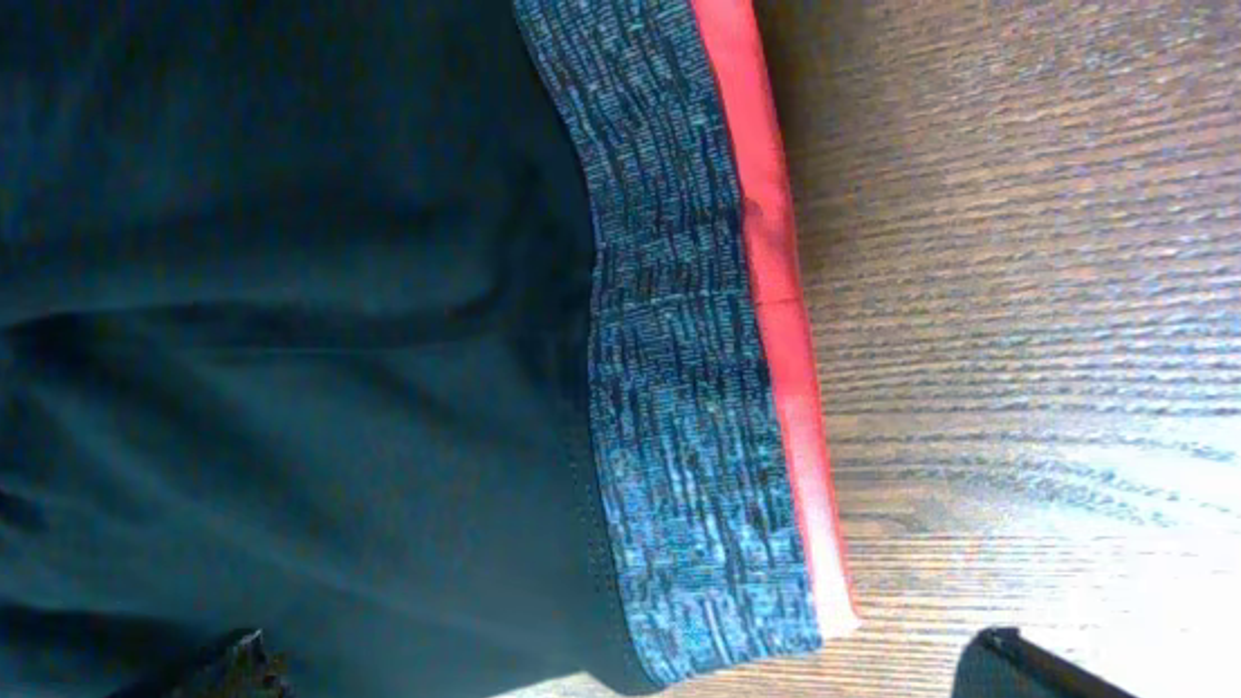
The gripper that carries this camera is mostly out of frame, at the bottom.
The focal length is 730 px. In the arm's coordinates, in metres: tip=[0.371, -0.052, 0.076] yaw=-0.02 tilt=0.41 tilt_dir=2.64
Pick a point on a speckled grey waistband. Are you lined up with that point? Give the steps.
Speckled grey waistband: pixel (710, 564)
Going straight down, the gripper lands at: (705, 533)
Error right in the picture ≈ 0.001 m
Error up in the picture ≈ -0.006 m
Picture right, in the arm's axes = (cos(yaw), sin(yaw)) = (cos(-0.02), sin(-0.02)) = (1.000, -0.020)
Picture up, in the arm's axes = (-sin(yaw), cos(yaw)) = (0.020, 1.000)
Move = error right × picture right + error up × picture up = 0.001 × (1.000, -0.020) + (-0.006) × (0.020, 1.000) = (0.001, -0.006) m
Goal = tip + move = (0.371, -0.052) + (0.001, -0.006) = (0.372, -0.058) m
Distance to move = √(0.001² + (-0.006)²) = 0.006 m
Lined up (within 0.02 m)? 0.006 < 0.02, so yes
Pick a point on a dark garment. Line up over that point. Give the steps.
Dark garment: pixel (268, 391)
Going straight down, the gripper lands at: (705, 533)
Error right in the picture ≈ -0.124 m
Error up in the picture ≈ 0.013 m
Picture right, in the arm's axes = (cos(yaw), sin(yaw)) = (cos(-0.02), sin(-0.02)) = (1.000, -0.020)
Picture up, in the arm's axes = (-sin(yaw), cos(yaw)) = (0.020, 1.000)
Move = error right × picture right + error up × picture up = -0.124 × (1.000, -0.020) + 0.013 × (0.020, 1.000) = (-0.124, 0.015) m
Goal = tip + move = (0.371, -0.052) + (-0.124, 0.015) = (0.247, -0.037) m
Distance to move = √((-0.124)² + 0.015²) = 0.125 m
Already lined up (within 0.02 m)? 0.125 ≥ 0.02, so no
